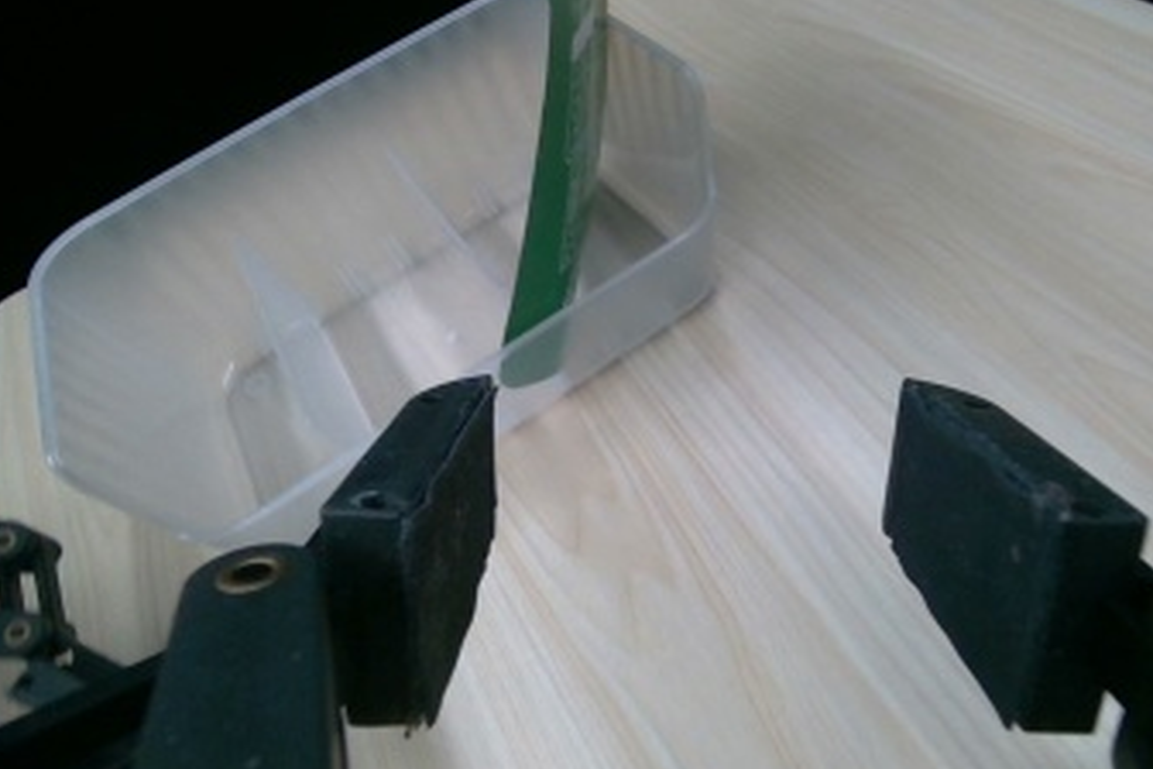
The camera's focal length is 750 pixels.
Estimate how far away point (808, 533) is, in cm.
24.8
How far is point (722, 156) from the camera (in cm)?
36.6
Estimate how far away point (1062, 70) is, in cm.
34.5
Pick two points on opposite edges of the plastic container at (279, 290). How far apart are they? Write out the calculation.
Physical size ≈ 23.6 cm
Edge pixels: (50, 455), (701, 101)
Apparent size = √((701 - 50)² + (455 - 101)²) = 741 px
